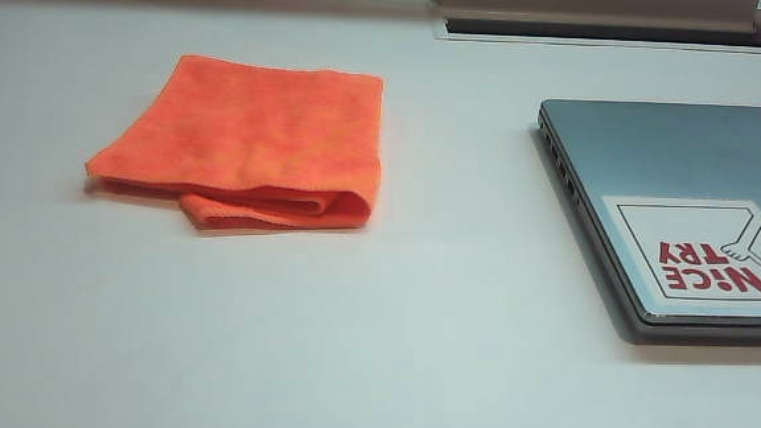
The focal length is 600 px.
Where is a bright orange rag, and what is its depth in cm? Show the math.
Pixel: (255, 147)
Edge pixels: (124, 133), (377, 162)
Span in the image = sqrt((377 - 124)^2 + (162 - 133)^2) = 255 px
Real span: about 16.2 cm
Distance = focal length * real span / span in the image = 600 * 16.2 / 255 = 38.1 cm
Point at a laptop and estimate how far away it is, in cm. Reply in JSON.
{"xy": [692, 196], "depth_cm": 35.3}
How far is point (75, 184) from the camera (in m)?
0.36
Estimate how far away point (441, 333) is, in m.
0.28
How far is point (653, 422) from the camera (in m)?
0.25
